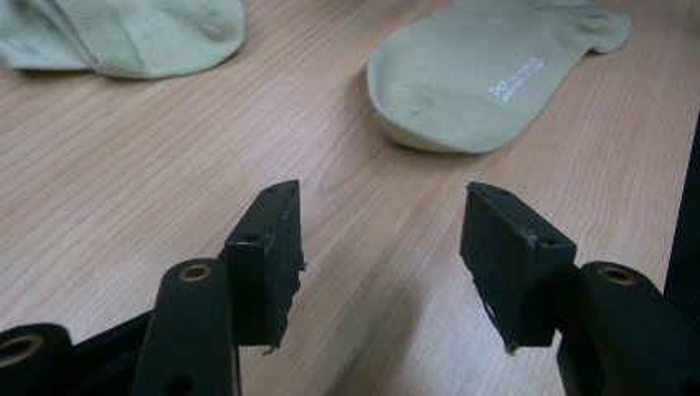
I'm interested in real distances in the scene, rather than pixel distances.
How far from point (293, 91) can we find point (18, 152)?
107 millimetres

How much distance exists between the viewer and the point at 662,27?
0.739ft

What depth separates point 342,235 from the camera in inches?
5.11

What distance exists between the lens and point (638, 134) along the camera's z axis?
0.174 metres

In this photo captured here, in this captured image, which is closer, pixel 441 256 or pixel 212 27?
pixel 441 256

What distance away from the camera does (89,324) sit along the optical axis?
0.106 metres

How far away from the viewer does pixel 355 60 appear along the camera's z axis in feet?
0.583

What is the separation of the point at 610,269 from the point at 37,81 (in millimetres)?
208

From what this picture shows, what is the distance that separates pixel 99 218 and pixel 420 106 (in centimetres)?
13.4

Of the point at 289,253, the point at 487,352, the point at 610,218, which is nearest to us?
the point at 289,253

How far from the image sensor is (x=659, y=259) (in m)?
0.139

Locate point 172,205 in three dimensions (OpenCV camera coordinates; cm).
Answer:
(-6.4, 0.3, 12.8)

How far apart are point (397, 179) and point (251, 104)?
7.1 cm

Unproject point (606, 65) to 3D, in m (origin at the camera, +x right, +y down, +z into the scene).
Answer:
(0.144, -0.075, 0.199)

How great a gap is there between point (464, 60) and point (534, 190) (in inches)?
3.01

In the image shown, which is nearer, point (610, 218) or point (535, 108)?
point (610, 218)

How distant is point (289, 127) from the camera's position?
0.152 m

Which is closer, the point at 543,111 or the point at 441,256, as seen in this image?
the point at 441,256

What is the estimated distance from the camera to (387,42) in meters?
0.172

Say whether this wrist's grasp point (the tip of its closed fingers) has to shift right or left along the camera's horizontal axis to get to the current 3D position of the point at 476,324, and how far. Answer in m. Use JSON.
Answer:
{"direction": "right", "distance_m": 0.032}

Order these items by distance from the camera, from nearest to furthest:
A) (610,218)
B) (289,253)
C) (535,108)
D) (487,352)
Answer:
1. (289,253)
2. (487,352)
3. (610,218)
4. (535,108)

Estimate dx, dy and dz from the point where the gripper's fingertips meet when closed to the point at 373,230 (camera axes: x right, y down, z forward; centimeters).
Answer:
(-0.1, 0.4, 1.9)

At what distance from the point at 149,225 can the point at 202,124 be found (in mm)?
47

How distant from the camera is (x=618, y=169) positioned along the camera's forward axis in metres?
0.161

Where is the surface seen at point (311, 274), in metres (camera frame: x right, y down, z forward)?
(-0.013, 0.026, 0.122)

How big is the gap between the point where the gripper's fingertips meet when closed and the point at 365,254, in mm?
19

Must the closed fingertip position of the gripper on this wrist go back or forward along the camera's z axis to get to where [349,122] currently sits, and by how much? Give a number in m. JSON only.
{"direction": "forward", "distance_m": 0.044}
